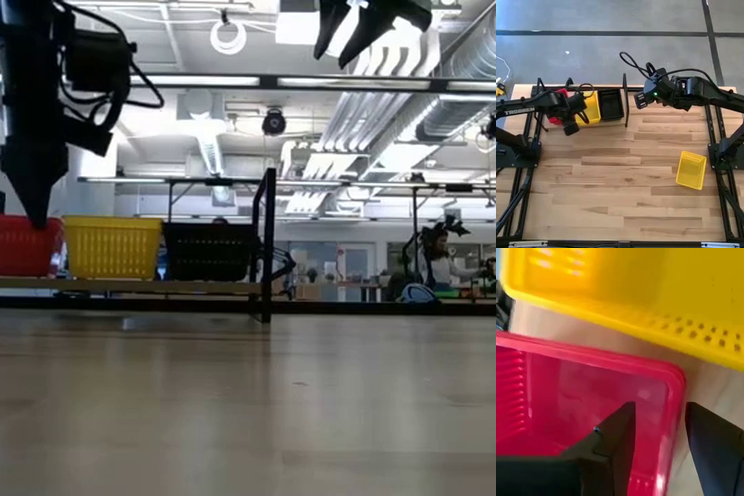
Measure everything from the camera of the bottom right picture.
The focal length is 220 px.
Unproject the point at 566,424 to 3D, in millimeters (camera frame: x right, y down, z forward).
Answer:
(-54, 53, 235)

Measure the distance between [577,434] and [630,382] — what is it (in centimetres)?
8.7

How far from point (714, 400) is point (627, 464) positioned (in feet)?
0.462

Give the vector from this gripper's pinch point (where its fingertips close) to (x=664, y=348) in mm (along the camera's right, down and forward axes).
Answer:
(19, -42, 97)

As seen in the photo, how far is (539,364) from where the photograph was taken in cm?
22.5

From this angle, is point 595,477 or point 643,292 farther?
point 643,292

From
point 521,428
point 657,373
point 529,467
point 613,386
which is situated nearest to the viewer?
point 529,467

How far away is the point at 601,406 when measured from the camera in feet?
0.703

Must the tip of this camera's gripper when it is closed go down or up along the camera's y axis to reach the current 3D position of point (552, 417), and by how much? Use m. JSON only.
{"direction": "down", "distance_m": 0.026}

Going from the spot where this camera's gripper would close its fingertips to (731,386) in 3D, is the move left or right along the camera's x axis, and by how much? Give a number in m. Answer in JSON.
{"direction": "right", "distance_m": 0.076}

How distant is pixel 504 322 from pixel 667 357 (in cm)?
17.9

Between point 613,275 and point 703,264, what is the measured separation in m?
0.073

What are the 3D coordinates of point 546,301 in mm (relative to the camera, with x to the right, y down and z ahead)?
(-36, -35, 117)

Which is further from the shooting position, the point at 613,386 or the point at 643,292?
the point at 613,386

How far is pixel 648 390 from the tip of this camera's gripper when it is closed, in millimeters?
83

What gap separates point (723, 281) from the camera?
0.155 metres

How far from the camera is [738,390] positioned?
7.21 inches

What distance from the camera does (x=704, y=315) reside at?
0.540 ft

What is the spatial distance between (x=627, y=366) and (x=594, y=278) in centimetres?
11.5

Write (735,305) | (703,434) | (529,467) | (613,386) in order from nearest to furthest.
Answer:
(529,467), (703,434), (735,305), (613,386)

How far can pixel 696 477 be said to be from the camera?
21.8cm

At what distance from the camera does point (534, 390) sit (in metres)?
0.234

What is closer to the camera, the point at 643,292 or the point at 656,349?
the point at 643,292

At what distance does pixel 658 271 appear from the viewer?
17.3cm

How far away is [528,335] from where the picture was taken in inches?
10.53

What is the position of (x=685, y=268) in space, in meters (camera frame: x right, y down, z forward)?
(0.050, -0.078, 0.164)

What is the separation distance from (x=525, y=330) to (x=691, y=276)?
192mm
